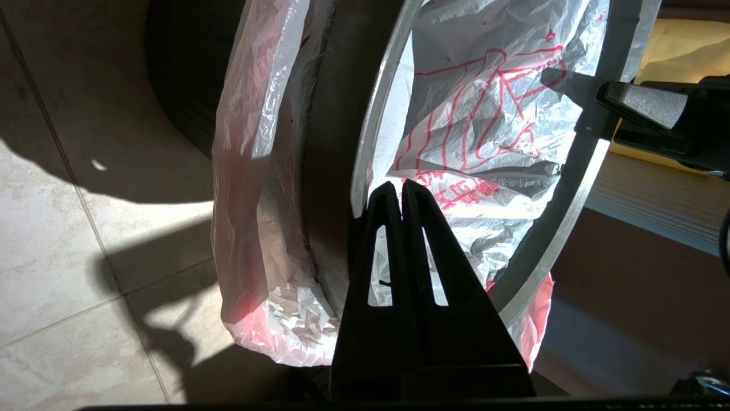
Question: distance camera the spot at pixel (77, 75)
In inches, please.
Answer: Maybe 10.6 in.

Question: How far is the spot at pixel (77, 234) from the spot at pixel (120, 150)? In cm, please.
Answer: It comes to 8.1 cm.

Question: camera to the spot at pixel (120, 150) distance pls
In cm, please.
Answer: Close to 30.7 cm.

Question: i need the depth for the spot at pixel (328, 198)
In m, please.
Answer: That's 0.112 m.

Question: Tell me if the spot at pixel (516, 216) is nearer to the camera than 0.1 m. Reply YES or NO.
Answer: NO

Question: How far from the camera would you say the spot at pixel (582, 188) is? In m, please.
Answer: About 0.254 m from the camera.

